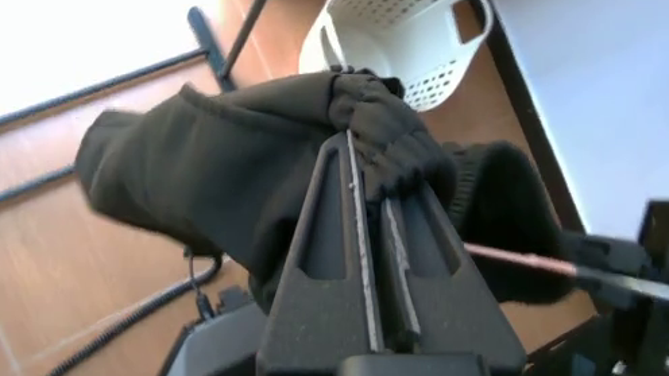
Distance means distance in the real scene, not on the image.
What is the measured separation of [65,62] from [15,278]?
515 millimetres

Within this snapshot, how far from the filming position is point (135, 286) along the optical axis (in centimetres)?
108.2

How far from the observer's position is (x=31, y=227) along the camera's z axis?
1.00 metres

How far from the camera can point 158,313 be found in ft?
3.68

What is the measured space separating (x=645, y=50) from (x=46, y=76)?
4.935 ft

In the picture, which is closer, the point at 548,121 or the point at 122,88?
the point at 122,88

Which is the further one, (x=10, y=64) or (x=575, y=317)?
(x=575, y=317)

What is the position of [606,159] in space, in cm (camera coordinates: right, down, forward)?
(83.1, -8.8, 133.5)

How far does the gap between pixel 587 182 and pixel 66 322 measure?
5.033 feet

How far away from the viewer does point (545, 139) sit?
1.49 m

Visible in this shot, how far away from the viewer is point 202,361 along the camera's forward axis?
941 mm

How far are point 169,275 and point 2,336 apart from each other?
0.37 metres

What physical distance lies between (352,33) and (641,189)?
3.155ft

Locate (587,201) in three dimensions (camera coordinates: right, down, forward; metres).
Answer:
(0.833, 0.043, 1.445)

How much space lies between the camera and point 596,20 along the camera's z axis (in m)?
1.20

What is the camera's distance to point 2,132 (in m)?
0.98

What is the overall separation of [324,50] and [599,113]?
875 mm

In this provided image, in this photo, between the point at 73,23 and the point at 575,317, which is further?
the point at 575,317

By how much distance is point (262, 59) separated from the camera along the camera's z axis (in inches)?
48.30

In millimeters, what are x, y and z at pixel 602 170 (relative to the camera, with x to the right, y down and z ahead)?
(832, -56, 1357)

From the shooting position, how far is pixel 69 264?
1026mm
